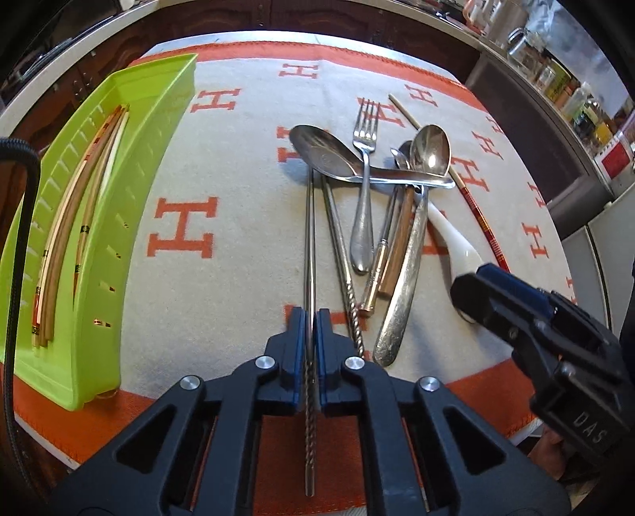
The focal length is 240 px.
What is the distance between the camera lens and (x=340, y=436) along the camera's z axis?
0.105m

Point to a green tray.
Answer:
(99,254)

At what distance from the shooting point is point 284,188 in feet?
0.542

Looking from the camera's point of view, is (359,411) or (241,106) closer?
(359,411)

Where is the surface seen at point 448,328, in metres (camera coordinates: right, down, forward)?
(0.093, 0.054, 0.139)

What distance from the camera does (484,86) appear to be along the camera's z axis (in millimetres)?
553

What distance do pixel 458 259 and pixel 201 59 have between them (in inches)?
15.69

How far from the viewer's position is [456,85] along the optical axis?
346mm

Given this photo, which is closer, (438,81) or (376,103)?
(376,103)

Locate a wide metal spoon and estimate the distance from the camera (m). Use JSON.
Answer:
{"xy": [329, 154], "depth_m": 0.172}

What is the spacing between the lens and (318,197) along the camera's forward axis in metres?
0.166

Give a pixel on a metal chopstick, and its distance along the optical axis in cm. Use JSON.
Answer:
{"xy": [309, 238], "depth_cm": 15.1}

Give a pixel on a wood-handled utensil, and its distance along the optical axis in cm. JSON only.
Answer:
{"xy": [397, 246], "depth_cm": 15.0}

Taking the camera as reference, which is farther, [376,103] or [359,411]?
[376,103]

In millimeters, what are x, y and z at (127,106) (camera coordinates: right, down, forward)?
(-207, -161, 179)

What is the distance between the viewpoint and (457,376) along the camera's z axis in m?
0.126

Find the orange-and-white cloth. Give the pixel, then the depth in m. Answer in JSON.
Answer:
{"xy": [190, 158], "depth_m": 0.166}

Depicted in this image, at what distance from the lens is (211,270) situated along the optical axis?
0.441 feet

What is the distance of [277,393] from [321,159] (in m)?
0.150

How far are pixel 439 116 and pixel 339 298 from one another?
28.3cm

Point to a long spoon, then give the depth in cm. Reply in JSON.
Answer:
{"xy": [428, 151], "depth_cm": 18.1}

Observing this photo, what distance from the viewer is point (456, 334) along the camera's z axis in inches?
5.45
